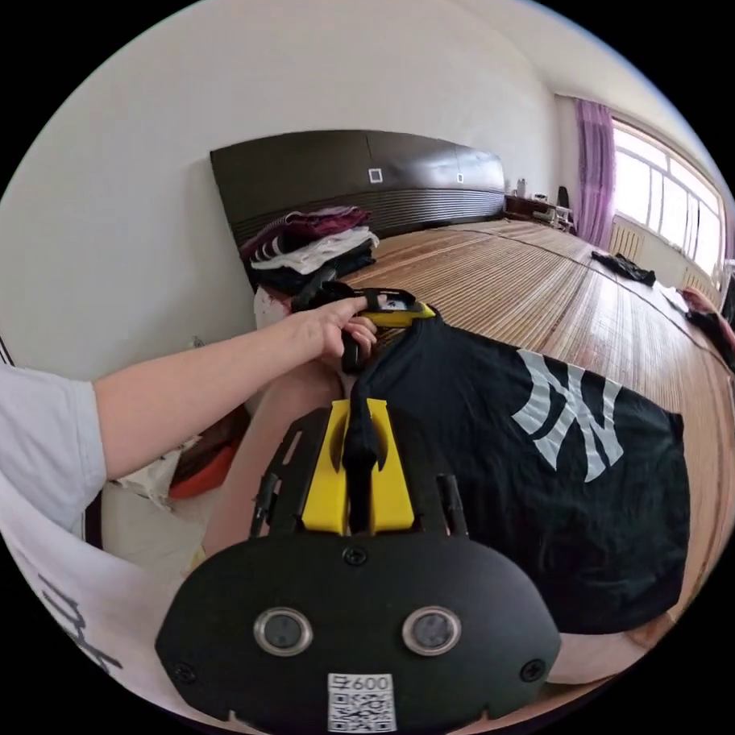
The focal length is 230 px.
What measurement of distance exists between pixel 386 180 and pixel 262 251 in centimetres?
99.4

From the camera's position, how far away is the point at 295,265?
2.088ft

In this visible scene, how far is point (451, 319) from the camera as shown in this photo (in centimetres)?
51.8

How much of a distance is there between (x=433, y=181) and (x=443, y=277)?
4.150 ft

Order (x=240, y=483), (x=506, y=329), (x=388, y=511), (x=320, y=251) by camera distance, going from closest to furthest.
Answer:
(x=388, y=511)
(x=240, y=483)
(x=506, y=329)
(x=320, y=251)

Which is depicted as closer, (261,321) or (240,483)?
(240,483)

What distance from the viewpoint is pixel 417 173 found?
3.994 ft

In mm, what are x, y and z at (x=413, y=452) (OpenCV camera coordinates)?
(17, 32, 81)

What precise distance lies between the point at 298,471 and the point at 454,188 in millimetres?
2170

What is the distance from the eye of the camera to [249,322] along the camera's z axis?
1.174m

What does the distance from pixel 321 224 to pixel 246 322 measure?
78.7cm

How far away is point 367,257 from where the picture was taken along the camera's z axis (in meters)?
0.836

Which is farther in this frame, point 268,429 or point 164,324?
point 164,324

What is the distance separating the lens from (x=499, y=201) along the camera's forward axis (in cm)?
184.4

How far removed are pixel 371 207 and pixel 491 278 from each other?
36.06 inches

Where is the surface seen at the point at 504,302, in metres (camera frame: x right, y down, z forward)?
(0.384, -0.182, 0.561)

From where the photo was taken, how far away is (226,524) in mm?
238

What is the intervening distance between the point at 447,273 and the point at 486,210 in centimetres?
188.6

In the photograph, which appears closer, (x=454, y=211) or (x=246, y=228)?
(x=246, y=228)

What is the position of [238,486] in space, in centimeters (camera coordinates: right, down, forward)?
(-18.9, 17.5, 27.4)

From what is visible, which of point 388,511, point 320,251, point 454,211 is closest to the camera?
point 388,511

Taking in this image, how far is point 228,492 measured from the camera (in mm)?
270

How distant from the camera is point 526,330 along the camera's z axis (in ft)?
1.528
